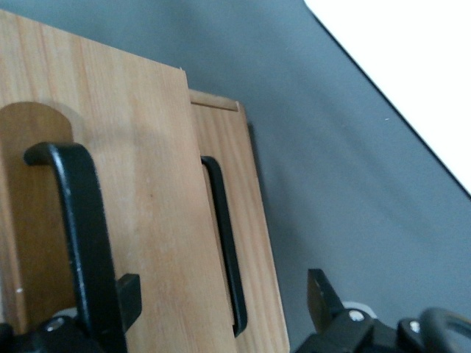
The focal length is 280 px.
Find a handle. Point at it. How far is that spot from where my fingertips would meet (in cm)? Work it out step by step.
Where the fingertips would meet: pixel (221, 274), depth ≈ 15.5 cm
Handle: pixel (238, 301), depth ≈ 25.4 cm
Ahead = object depth − fingertip depth = 25.4 − 15.5 = 9.9 cm
Right of the fingertips ≈ 0.9 cm
Down from the fingertips ≈ 5.9 cm
Total distance = √(ahead² + right² + down²) = √(9.9² + 0.9² + 5.9²) = 11.6 cm
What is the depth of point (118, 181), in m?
0.17
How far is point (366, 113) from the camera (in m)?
0.30
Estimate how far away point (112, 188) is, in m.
0.16
